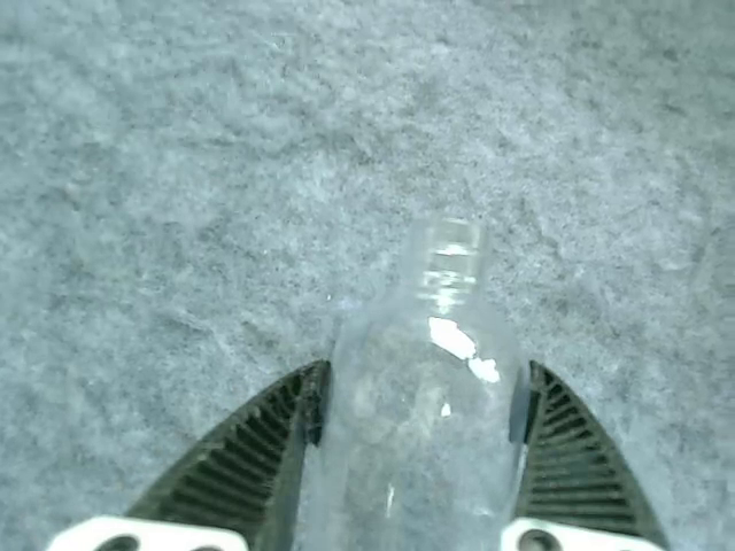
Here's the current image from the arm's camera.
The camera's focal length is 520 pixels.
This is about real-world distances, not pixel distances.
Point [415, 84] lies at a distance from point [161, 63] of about 3.6 inches.
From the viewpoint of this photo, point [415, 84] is 7.6 inches away.
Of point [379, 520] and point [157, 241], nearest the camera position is point [379, 520].
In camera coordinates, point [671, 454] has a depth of 6.0 inches.
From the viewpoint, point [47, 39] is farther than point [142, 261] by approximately 1.0 inches.
